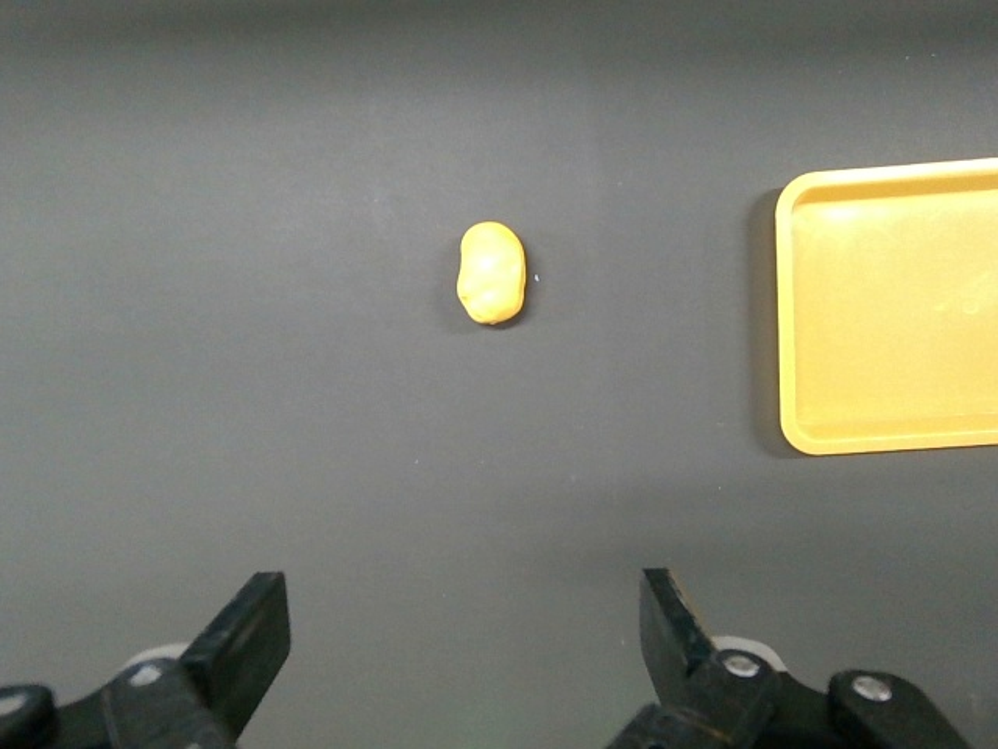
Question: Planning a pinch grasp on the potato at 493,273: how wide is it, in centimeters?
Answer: 6.2 cm

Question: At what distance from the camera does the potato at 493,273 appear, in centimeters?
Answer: 55.2 cm

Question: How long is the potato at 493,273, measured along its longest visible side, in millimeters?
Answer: 96 mm

